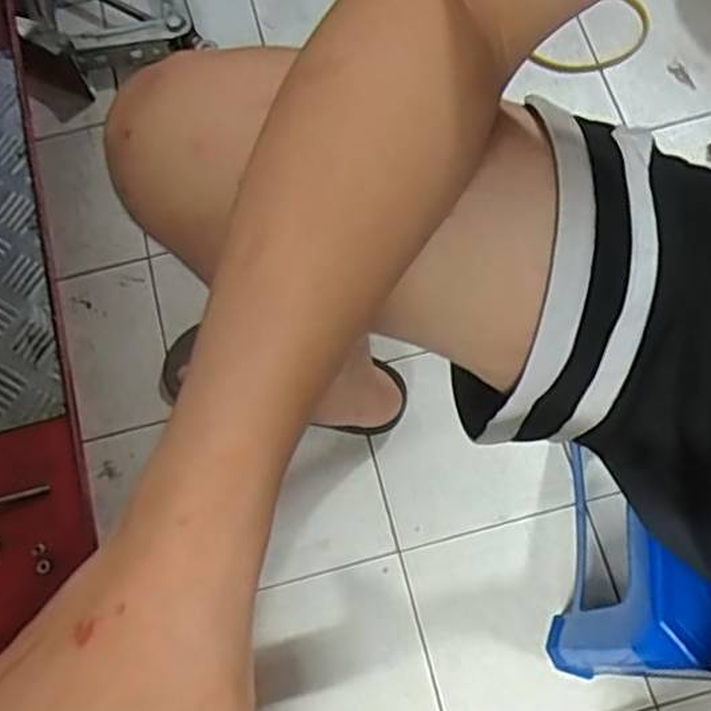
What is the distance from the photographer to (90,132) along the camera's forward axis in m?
0.920

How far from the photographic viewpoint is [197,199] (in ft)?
1.086

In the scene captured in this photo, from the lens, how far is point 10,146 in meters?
0.708

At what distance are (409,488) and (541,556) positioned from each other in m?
0.151

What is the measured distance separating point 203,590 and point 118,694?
34 mm

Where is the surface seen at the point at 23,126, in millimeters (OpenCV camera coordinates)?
(-322, -222, 716)

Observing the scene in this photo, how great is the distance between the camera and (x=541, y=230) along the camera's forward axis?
0.341 m

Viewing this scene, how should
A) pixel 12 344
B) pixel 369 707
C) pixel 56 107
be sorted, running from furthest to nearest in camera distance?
pixel 56 107
pixel 369 707
pixel 12 344

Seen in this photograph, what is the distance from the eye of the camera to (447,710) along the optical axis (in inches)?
28.44

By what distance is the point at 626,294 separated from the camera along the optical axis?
359 mm

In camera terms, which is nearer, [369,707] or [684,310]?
[684,310]

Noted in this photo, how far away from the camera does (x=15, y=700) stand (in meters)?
0.205

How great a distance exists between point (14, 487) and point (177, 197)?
1.277 feet

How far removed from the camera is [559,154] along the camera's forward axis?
34.0cm

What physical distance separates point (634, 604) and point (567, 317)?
0.981 ft

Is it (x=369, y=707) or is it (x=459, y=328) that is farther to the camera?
(x=369, y=707)

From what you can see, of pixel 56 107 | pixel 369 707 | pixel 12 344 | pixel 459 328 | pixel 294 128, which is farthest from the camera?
pixel 56 107

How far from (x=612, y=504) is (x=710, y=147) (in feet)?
1.464

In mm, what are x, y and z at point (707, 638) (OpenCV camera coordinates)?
(235, 189, 498)

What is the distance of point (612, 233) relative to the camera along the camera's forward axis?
0.352m

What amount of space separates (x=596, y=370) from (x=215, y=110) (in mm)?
229

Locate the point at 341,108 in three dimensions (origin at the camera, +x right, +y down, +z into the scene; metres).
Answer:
(-0.005, -0.086, 0.256)

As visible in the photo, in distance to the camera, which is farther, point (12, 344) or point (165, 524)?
point (12, 344)
